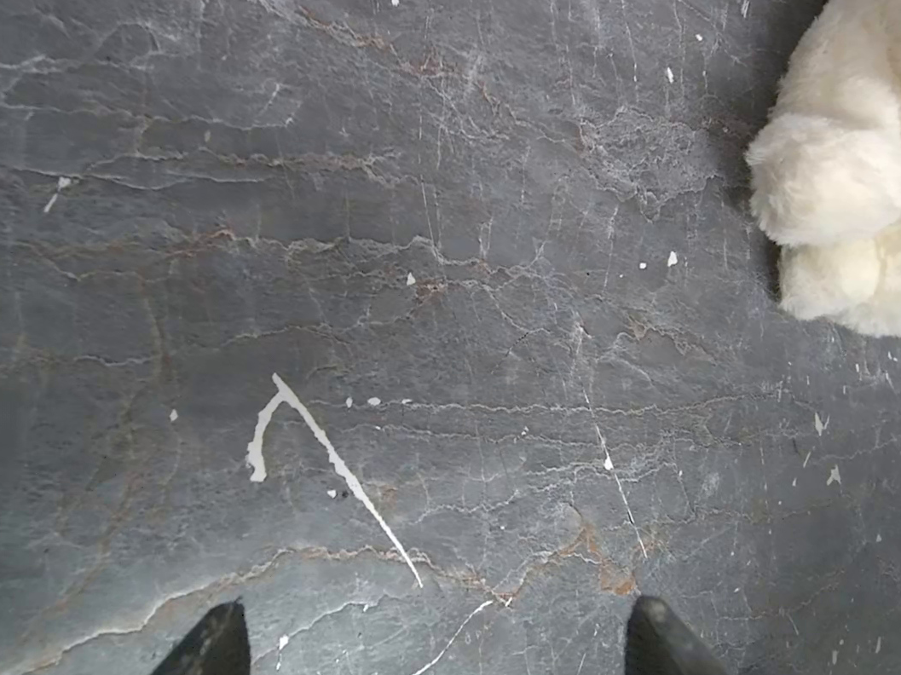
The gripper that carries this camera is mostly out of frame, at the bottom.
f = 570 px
**Question:** What is the remaining forward travel for the fingers to reach the pale hooked scratch at (287, 395)?
**Answer:** 6.4 centimetres ahead.

**Question:** Operator question: how far should I jog the arm left/right and up/down to center on the pale hooked scratch at (287, 395)?
**Answer:** Translate 3.9 centimetres to the left and 0.3 centimetres up.

